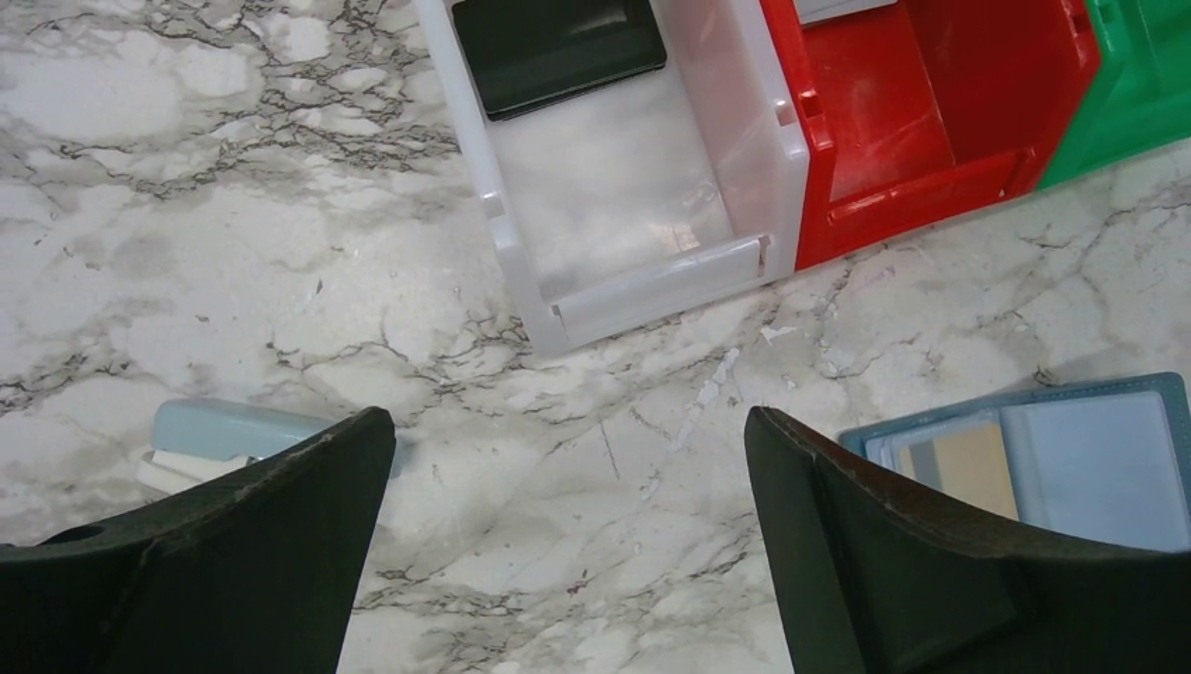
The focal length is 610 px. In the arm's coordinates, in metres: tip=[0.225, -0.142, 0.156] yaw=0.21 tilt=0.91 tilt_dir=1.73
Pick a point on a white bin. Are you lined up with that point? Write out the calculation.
White bin: at (638, 181)
Where the gripper would land if it went straight down: (563, 394)
Offset right in the picture ≈ 0.036 m
Offset up in the picture ≈ 0.104 m
Picture right, in the arm's axes = (cos(yaw), sin(yaw)) = (cos(0.21), sin(0.21)) = (0.978, 0.208)
Picture up, in the arm's axes = (-sin(yaw), cos(yaw)) = (-0.208, 0.978)
Move = offset right × picture right + offset up × picture up = 0.036 × (0.978, 0.208) + 0.104 × (-0.208, 0.978) = (0.014, 0.109) m
New position = tip + move = (0.225, -0.142) + (0.014, 0.109) = (0.239, -0.033) m
Length of the move = √(0.014² + 0.109²) = 0.110 m
Lined up (within 0.02 m)? 0.110 ≥ 0.02, so no
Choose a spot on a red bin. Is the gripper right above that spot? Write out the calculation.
Red bin: at (940, 84)
Where the gripper would land if it went straight down: (563, 394)
Offset right in the picture ≈ 0.185 m
Offset up in the picture ≈ 0.153 m
Picture right, in the arm's axes = (cos(yaw), sin(yaw)) = (cos(0.21), sin(0.21)) = (0.978, 0.208)
Picture up, in the arm's axes = (-sin(yaw), cos(yaw)) = (-0.208, 0.978)
Move = offset right × picture right + offset up × picture up = 0.185 × (0.978, 0.208) + 0.153 × (-0.208, 0.978) = (0.149, 0.188) m
New position = tip + move = (0.225, -0.142) + (0.149, 0.188) = (0.374, 0.046) m
Length of the move = √(0.149² + 0.188²) = 0.240 m
Lined up (within 0.02 m)? 0.240 ≥ 0.02, so no
